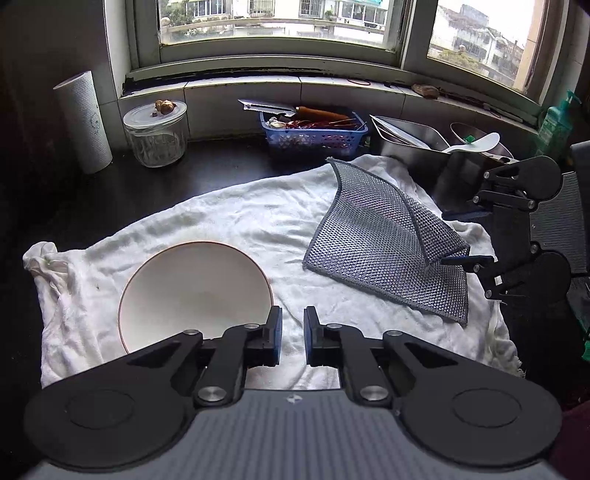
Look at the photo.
<question>Depth of the surface at (x=216, y=163) minus depth of the surface at (x=435, y=213) in cm? Just the number.</question>
<answer>5.4</answer>
<question>How far off is the surface at (x=125, y=266) from whoever took this picture in cm? Just the number.</question>
<answer>26.0</answer>
<question>Give me the range from the camera to the surface at (x=341, y=72). Use cm. Just the number.</question>
<answer>43.8</answer>
